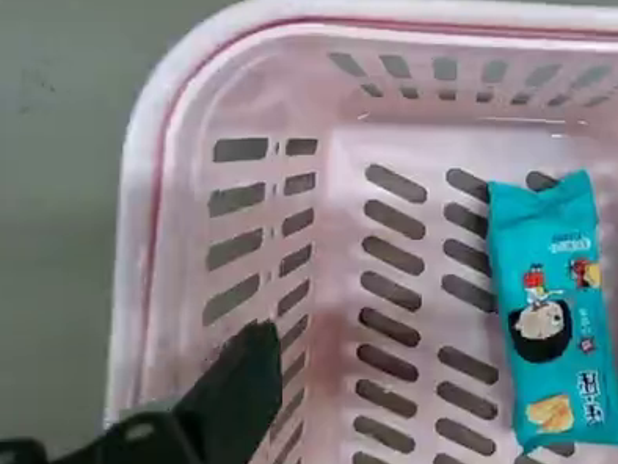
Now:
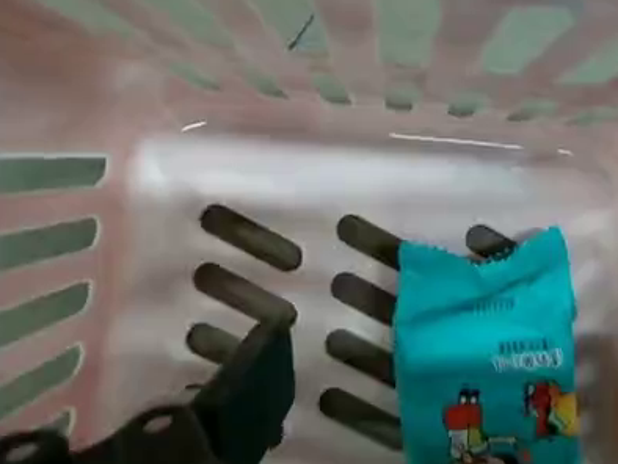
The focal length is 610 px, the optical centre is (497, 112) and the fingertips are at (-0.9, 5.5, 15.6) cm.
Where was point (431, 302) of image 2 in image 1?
[511, 215]
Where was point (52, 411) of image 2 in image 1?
[305, 275]
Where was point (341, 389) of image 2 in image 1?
[455, 275]
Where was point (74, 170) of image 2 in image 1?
[306, 145]
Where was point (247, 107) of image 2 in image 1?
[394, 104]
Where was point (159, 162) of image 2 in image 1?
[341, 140]
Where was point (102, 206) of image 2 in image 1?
[318, 165]
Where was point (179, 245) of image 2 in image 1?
[355, 189]
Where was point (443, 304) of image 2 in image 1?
[517, 216]
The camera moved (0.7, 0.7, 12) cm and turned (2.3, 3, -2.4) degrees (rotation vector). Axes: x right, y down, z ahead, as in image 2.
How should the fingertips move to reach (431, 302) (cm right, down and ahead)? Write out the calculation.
In image 1: (511, 215)
Lens distortion: small
Corrected for the turn = (511, 215) rotated by (-2.3, -3, 2.4) degrees = (474, 240)
Parallax in y = 240 − 302 = -62 px
Pixels from centre = 240 − 112 = 128 px
Depth = (focal length × move down − pixels from centre × move ahead) / parallax = (610 × 0.7 − 128 × 12) / (-62) = (427 − 1536) / (-62) = -1109 / (-62) = 17.9 cm
Right of the camera = (x − centre x) × depth / focal length = (431 − 497) × 17.9 / 610 = -1.9 cm
Down from the camera = (y − centre y) × depth / focal length = (302 − 112) × 17.9 / 610 = 5.6 cm
Offset = (right, down, depth) − fingertips = (-1.9, 5.6, 17.9) − (-0.9, 5.5, 15.6) = (-1.0, 0.1, 2.3) cm
Between the fingers? no
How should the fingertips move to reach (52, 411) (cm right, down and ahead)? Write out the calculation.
In image 1: (305, 275)
Lens distortion: small
Corrected for the turn = (305, 275) rotated by (-2.3, -3, 2.4) degrees = (259, 296)
Parallax in x = 259 − 52 = 207 px
Pixels from centre = 259 − 497 = -238 px
Depth = (focal length × move right − pixels from centre × move ahead) / parallax = (610 × 0.7 − (-238) × 12) / 207 = (427 − (-2856)) / 207 = 3283 / 207 = 15.9 cm
Right of the camera = (x − centre x) × depth / focal length = (52 − 497) × 15.9 / 610 = -11.6 cm
Down from the camera = (y − centre y) × depth / focal length = (411 − 112) × 15.9 / 610 = 7.8 cm
Offset = (right, down, depth) − fingertips = (-11.6, 7.8, 15.9) − (-0.9, 5.5, 15.6) = (-10.7, 2.3, 0.3) cm
Between the fingers? no
